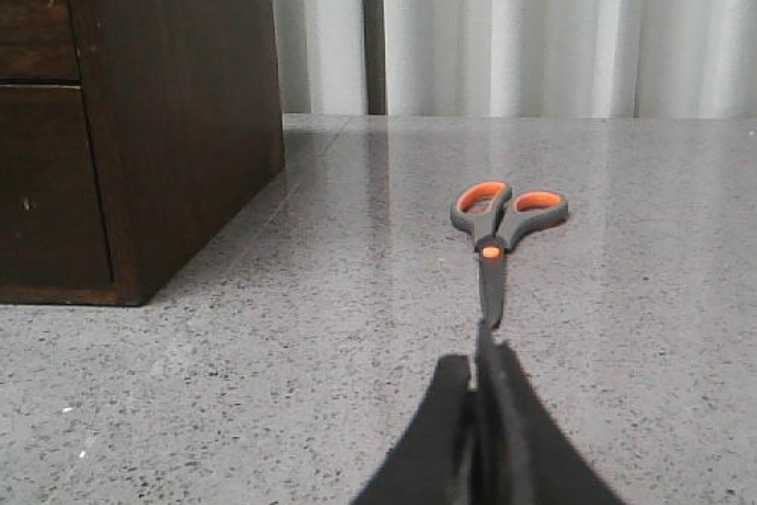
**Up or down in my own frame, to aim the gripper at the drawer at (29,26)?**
up

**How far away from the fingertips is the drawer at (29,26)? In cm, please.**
30.8

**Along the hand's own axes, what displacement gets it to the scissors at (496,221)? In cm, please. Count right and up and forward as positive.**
1.4, -10.9, 35.3

